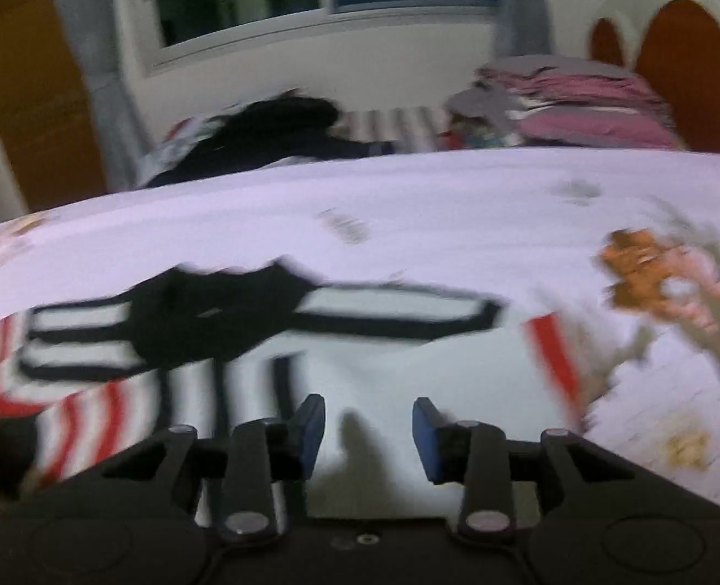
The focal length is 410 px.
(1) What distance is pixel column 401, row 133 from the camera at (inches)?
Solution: roughly 52.2 inches
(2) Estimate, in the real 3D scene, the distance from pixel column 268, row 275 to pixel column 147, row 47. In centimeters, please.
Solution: roughly 183.9 centimeters
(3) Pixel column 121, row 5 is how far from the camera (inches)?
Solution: roughly 49.8 inches
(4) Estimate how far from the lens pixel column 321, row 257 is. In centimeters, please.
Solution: roughly 30.7 centimeters
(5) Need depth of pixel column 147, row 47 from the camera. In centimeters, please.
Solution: roughly 143.3 centimeters
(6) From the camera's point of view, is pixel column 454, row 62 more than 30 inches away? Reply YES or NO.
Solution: YES
